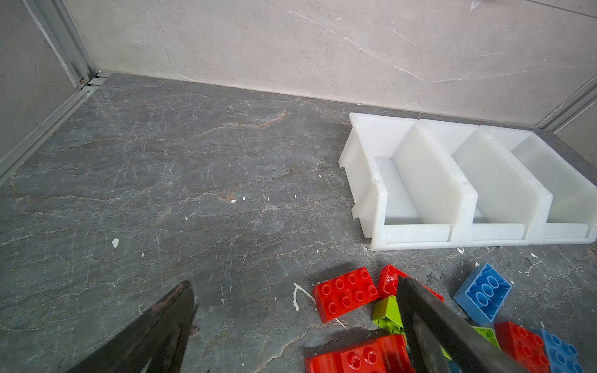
Input: Suppose the picture is mirrored top-to-bottom. Is the blue two-by-four studded plastic brick at (482,294) then to the right or left of the red two-by-four brick at (345,293)?
(A) left
(B) right
Output: (B) right
Input: Compared with the blue two-by-four studded plastic brick at (482,294), which side edge of the frame is the red two-by-four brick at (345,293) farther from, right or left?
(A) right
(B) left
Output: (A) right
